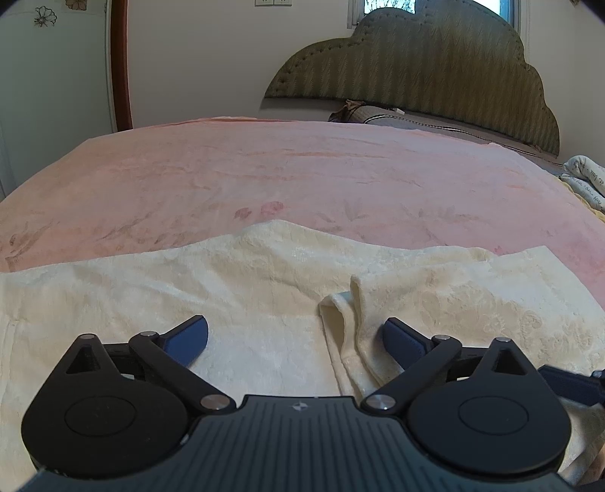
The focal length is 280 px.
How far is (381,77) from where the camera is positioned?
118.8cm

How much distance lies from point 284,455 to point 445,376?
2.40 inches

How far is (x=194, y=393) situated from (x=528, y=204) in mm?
524

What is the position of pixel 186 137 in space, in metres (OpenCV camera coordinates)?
(-0.206, -0.216, 0.445)

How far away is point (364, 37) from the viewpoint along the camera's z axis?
1075mm

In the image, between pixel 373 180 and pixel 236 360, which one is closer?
pixel 236 360

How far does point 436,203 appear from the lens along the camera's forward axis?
31.7 centimetres

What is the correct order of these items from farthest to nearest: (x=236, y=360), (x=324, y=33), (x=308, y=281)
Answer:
1. (x=324, y=33)
2. (x=308, y=281)
3. (x=236, y=360)

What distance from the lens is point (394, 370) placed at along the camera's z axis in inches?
5.26

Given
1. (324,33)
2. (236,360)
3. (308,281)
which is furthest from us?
(324,33)

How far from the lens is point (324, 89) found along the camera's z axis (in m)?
1.233

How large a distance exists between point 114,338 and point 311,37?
1496 millimetres

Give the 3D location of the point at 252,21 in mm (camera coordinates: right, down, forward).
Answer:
(-246, -1155, 1011)

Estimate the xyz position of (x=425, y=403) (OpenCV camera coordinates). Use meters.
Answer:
(0.030, 0.035, 0.059)

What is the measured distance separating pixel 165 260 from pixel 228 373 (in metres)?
0.088

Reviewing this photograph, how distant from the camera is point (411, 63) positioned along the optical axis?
3.722 feet

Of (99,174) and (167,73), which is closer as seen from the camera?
(99,174)

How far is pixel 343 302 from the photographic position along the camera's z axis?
15.4 centimetres

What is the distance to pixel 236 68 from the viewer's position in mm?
1153

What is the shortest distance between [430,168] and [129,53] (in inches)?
60.44

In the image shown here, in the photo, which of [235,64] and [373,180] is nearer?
[373,180]

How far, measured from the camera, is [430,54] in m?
1.097

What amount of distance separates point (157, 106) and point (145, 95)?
0.314 ft
